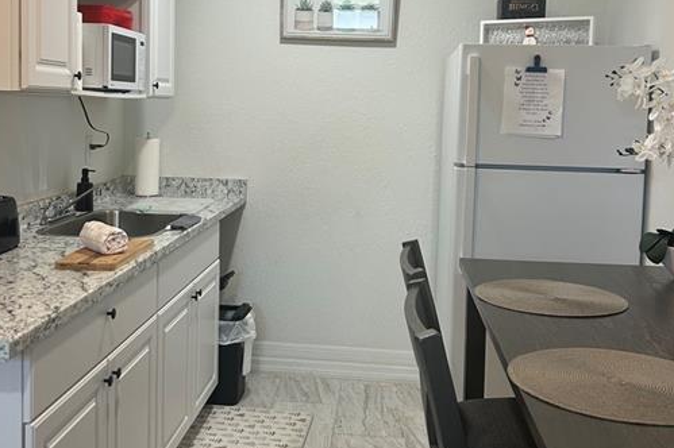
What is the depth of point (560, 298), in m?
2.03
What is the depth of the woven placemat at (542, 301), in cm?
203.6
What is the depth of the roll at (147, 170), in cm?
394.9
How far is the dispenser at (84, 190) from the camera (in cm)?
342.0
